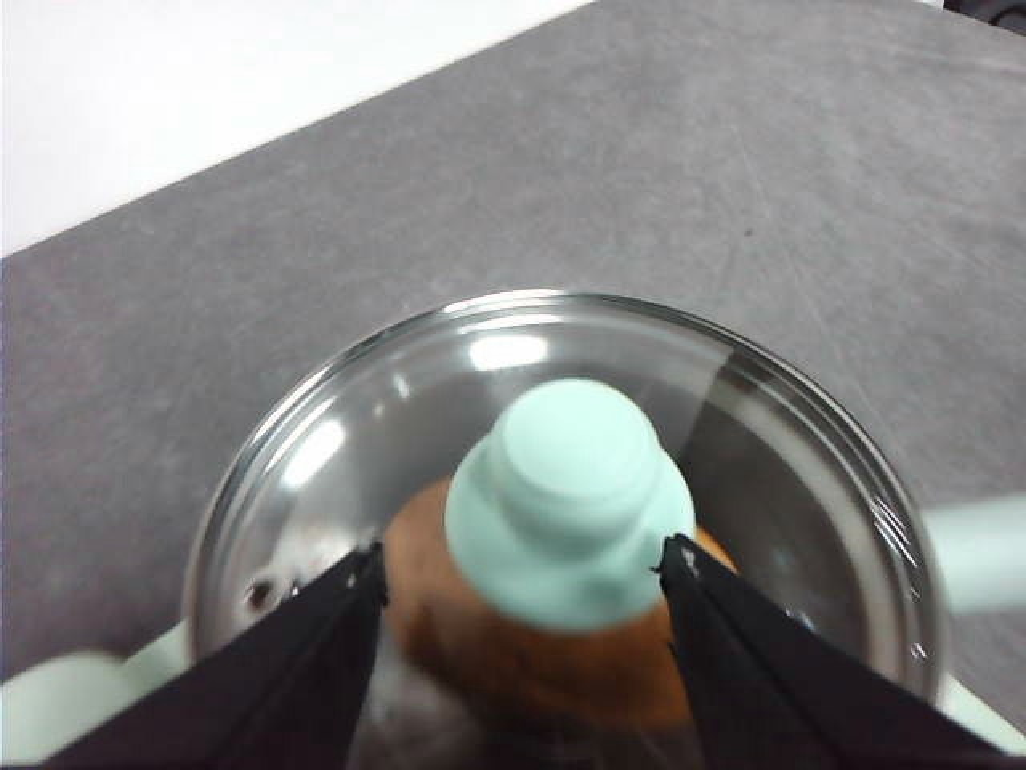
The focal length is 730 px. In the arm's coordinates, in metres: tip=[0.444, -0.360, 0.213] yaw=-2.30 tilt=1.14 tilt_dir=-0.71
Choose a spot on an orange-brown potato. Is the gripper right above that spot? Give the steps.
Orange-brown potato: pixel (537, 664)
Where the gripper would land: (534, 602)
Gap right in the picture ~ 0.000 m
Gap up in the picture ~ -0.003 m
Picture right, in the arm's axes = (cos(yaw), sin(yaw)) = (cos(-2.30), sin(-2.30)) = (-0.666, -0.746)
Picture up, in the arm's axes = (-sin(yaw), cos(yaw)) = (0.746, -0.666)
Move = gap right * picture right + gap up * picture up = 0.000 * (-0.666, -0.746) + (-0.003) * (0.746, -0.666) = (-0.002, 0.002) m
Target = tip + move = (0.444, -0.360) + (-0.002, 0.002) = (0.442, -0.358) m
Distance to move = sqrt((-0.002)**2 + 0.002**2) = 0.003 m
Lined up (within 0.02 m)? 0.003 < 0.02, so yes
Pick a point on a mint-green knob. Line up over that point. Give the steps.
Mint-green knob: pixel (561, 499)
Where the gripper would land: (534, 602)
Gap right in the picture ~ 0.005 m
Gap up in the picture ~ 0.007 m
Picture right, in the arm's axes = (cos(yaw), sin(yaw)) = (cos(-2.30), sin(-2.30)) = (-0.666, -0.746)
Picture up, in the arm's axes = (-sin(yaw), cos(yaw)) = (0.746, -0.666)
Move = gap right * picture right + gap up * picture up = 0.005 * (-0.666, -0.746) + 0.007 * (0.746, -0.666) = (0.002, -0.008) m
Target = tip + move = (0.444, -0.360) + (0.002, -0.008) = (0.446, -0.368) m
Distance to move = sqrt(0.002**2 + (-0.008)**2) = 0.008 m
Lined up before moving (within 0.02 m)? 0.008 < 0.02, so yes
